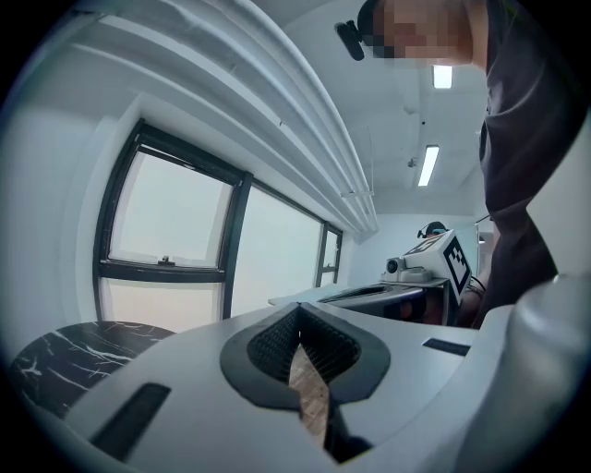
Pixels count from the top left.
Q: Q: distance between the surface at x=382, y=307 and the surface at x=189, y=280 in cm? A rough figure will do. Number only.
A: 110
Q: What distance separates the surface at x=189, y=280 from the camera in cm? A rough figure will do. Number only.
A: 80
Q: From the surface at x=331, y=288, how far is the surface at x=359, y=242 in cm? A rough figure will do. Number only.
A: 233
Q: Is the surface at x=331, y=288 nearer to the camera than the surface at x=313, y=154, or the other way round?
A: surface at x=313, y=154
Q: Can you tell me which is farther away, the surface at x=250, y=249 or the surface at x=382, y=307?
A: surface at x=250, y=249
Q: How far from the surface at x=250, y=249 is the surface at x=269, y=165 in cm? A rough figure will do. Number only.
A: 77
